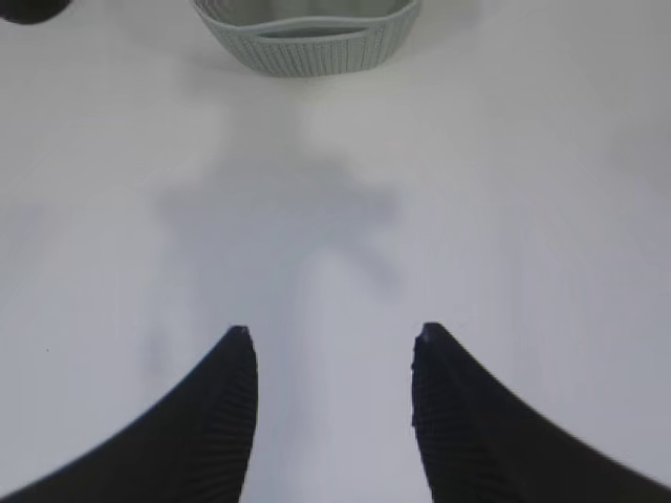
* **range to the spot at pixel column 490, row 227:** 375mm
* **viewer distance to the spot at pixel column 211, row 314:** 372mm
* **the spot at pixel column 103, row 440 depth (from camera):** 362mm
